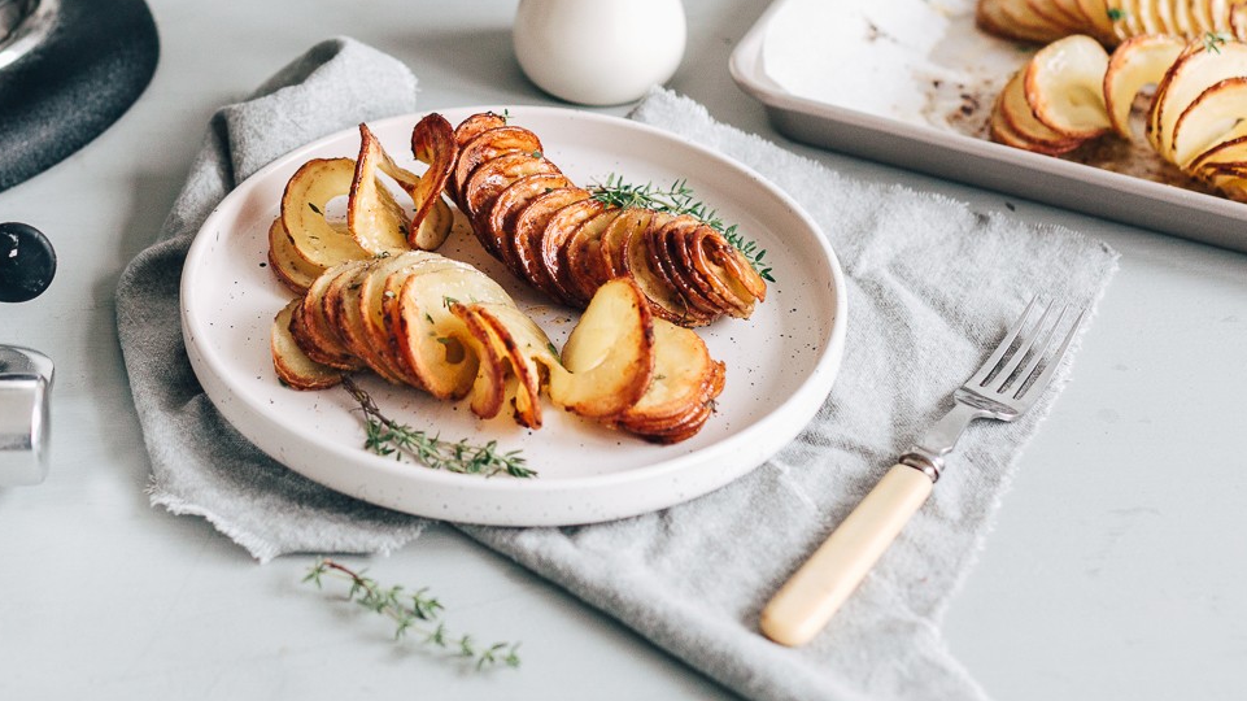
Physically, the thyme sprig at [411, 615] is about eight centimetres in length.
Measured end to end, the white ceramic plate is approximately twenty-five centimetres.
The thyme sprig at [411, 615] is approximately two centimetres in width.
